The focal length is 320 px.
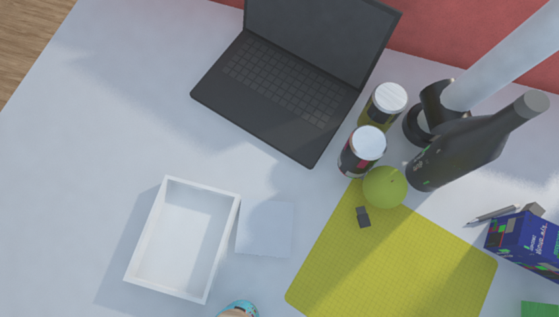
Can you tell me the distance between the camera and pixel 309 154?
0.653 m

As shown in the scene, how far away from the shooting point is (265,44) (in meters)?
0.743

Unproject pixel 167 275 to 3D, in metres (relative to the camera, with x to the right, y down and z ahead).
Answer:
(-0.205, 0.214, 0.582)

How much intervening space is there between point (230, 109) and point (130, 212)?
0.943 feet

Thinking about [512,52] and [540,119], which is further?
[540,119]

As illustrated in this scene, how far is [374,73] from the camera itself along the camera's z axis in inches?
28.90

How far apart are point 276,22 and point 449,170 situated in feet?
1.496

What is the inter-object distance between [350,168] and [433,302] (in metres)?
0.283

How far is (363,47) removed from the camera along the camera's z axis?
0.621 metres

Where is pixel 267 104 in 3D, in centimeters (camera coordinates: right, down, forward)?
(-2.6, -11.7, 69.1)

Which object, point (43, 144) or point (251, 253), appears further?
point (43, 144)

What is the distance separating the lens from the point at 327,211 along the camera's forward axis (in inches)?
24.71

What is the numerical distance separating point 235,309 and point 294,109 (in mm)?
407

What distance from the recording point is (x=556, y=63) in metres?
0.667

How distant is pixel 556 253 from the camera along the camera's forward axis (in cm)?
51.7

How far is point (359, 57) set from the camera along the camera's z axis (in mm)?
641

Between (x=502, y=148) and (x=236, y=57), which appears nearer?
(x=502, y=148)
